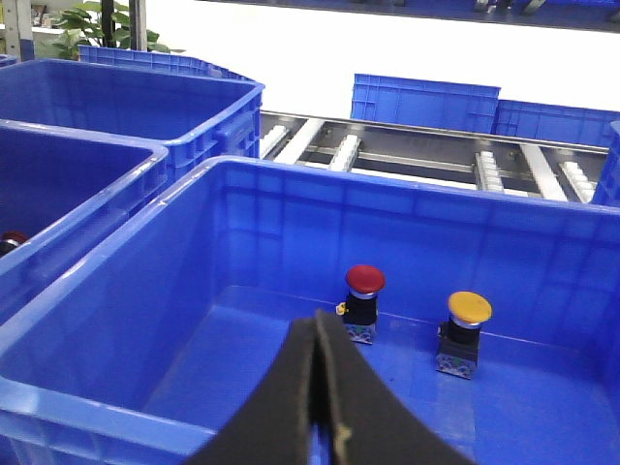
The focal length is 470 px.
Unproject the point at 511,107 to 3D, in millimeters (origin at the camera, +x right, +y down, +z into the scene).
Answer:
(555, -325, 1346)

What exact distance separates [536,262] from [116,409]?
0.376m

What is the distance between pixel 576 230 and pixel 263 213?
294 millimetres

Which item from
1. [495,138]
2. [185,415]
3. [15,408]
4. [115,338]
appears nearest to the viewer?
[15,408]

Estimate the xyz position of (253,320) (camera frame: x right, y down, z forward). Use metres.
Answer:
(-0.064, 0.103, 0.498)

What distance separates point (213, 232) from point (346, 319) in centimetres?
16.0

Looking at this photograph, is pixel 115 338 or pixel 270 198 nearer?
pixel 115 338

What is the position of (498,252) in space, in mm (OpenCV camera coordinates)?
(174, 28, 449)

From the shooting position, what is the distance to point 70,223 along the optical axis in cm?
32.7

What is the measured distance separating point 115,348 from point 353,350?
0.299 metres

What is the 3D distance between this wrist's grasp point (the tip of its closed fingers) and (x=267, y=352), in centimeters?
36.0

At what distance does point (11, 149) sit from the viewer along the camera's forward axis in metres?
0.528

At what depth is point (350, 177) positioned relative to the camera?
1.484 feet

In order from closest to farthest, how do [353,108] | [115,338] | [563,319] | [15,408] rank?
[15,408], [115,338], [563,319], [353,108]

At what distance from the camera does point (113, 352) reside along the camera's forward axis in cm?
34.4

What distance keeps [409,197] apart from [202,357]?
0.810 ft

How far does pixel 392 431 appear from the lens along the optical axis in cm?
6.8

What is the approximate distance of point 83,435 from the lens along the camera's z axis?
0.747ft

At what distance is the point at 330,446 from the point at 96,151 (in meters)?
0.495

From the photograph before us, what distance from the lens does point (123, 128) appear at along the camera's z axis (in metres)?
0.843

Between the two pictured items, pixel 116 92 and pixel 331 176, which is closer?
pixel 331 176

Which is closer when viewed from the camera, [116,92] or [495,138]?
[116,92]

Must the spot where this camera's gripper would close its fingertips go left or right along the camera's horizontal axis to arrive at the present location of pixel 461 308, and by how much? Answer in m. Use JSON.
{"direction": "right", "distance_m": 0.129}

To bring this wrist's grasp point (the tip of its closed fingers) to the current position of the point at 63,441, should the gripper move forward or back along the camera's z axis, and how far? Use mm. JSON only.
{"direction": "forward", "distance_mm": 112}

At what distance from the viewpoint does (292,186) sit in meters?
0.469

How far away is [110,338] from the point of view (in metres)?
0.338

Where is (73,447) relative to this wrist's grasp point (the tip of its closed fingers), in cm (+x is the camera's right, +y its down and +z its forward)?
(-11.6, 7.6, 11.2)
